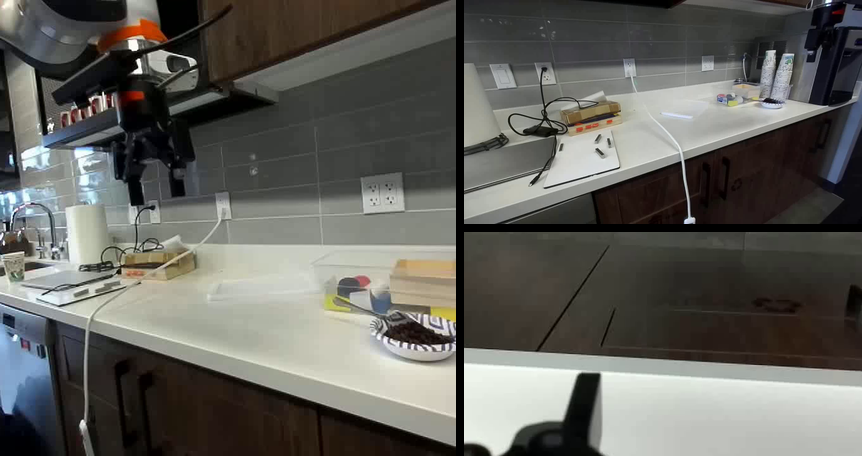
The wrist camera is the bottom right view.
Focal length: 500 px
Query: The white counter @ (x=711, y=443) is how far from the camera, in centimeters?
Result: 49.9 centimeters
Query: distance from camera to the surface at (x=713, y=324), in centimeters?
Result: 70.0 centimeters
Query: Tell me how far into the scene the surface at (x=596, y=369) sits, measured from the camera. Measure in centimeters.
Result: 47.8 centimeters
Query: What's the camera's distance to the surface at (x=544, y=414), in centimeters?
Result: 49.0 centimeters
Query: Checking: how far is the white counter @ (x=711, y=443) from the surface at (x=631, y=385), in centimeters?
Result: 10.0 centimeters
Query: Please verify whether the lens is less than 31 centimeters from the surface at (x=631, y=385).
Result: nope
